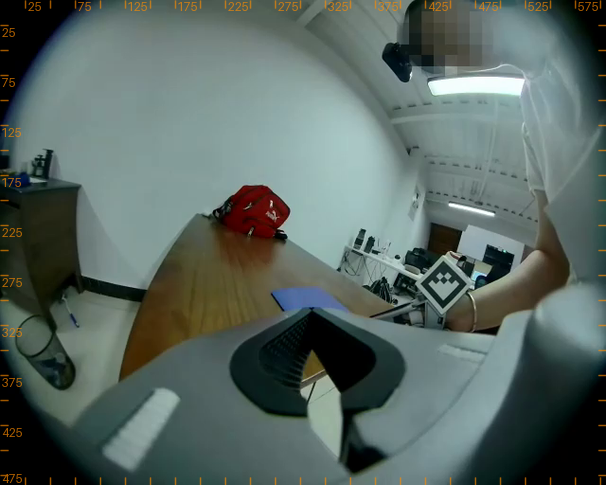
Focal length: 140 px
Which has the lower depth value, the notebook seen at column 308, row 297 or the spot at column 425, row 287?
spot at column 425, row 287
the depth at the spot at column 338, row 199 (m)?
1.39
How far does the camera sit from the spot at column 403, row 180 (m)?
2.18
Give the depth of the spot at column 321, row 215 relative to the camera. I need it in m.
1.33
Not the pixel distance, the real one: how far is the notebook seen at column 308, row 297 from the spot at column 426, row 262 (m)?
3.55
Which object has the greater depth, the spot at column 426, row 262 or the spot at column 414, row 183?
spot at column 426, row 262
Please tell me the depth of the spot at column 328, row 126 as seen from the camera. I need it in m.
1.06
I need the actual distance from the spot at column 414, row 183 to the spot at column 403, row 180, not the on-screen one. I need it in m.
0.20
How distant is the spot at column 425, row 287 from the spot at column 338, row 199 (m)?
1.32
